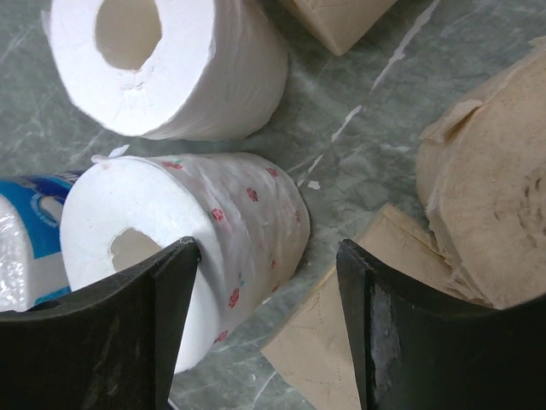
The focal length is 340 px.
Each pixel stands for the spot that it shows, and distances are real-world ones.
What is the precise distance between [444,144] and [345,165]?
0.10 meters

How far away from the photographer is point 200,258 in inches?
5.77

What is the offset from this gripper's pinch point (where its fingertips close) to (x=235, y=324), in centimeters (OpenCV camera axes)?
(-1.8, 4.3, 1.5)

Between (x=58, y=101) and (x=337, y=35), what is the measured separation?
29.0 cm

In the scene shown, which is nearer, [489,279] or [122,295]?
[122,295]

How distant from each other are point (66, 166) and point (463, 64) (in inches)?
13.88

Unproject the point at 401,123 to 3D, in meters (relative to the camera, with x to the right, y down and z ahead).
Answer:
(0.081, -0.052, 0.221)

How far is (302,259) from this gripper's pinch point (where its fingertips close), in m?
0.11

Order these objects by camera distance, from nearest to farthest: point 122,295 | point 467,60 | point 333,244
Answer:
point 122,295
point 467,60
point 333,244

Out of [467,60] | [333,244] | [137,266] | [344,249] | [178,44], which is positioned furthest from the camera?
[333,244]

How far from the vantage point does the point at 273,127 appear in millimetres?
252

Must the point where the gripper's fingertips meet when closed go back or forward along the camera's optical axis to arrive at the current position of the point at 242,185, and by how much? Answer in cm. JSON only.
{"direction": "forward", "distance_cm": 2.8}

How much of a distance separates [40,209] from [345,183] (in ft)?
0.68

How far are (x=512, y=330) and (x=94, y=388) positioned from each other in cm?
7.6

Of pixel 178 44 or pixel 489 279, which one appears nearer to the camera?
pixel 489 279

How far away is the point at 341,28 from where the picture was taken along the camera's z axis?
0.538ft

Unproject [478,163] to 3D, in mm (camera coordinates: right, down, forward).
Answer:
(69, -13, 115)

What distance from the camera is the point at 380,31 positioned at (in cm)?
21.8

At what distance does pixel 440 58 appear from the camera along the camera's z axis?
0.21 metres

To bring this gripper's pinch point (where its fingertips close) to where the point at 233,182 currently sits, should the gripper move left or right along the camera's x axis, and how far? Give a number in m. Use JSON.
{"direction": "left", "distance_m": 0.020}

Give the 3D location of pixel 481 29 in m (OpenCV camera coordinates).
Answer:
(0.121, -0.104, 0.199)

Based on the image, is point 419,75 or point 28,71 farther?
point 28,71

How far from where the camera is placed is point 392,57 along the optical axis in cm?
21.8

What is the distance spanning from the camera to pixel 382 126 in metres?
0.23

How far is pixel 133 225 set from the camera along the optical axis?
0.16 metres

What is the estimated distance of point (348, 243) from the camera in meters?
0.14

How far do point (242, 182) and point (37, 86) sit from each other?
287 mm
